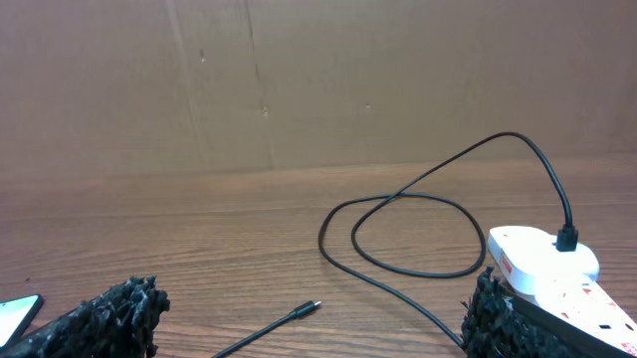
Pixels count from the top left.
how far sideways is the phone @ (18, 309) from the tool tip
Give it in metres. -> 0.329 m left
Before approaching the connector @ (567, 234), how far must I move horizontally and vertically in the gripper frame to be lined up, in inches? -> 8.7 in right, 3.6 in down
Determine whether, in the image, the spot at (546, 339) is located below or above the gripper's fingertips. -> below
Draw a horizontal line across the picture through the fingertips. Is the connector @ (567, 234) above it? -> yes
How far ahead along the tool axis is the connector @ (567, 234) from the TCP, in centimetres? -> approximately 16.4 cm
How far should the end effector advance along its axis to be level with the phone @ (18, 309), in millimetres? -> approximately 187 mm
